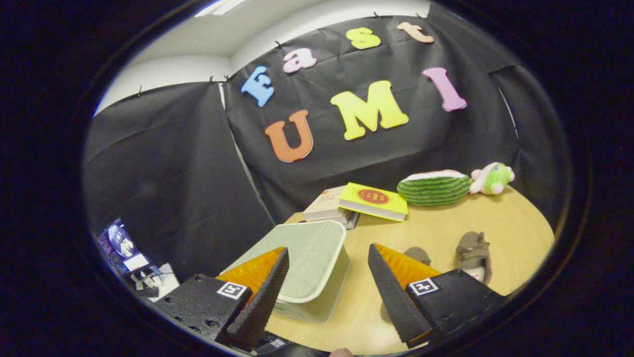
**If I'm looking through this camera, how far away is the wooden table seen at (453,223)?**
0.363 m

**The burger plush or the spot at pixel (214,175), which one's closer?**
This photo doesn't show any burger plush.

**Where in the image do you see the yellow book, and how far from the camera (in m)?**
(373,200), 0.586 m

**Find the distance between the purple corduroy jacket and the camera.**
I'd need a view that shows the purple corduroy jacket, and this one doesn't.

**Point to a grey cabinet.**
I don't see the grey cabinet anywhere in the frame.

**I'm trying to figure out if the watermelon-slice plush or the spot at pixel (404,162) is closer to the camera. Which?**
The watermelon-slice plush

